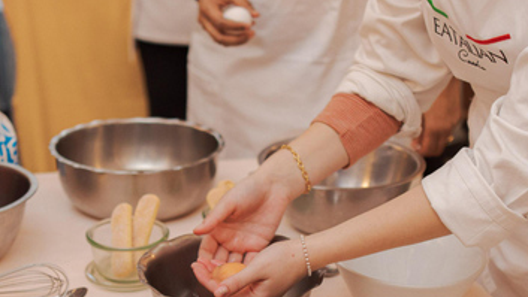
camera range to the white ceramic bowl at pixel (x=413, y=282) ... 1.444 meters
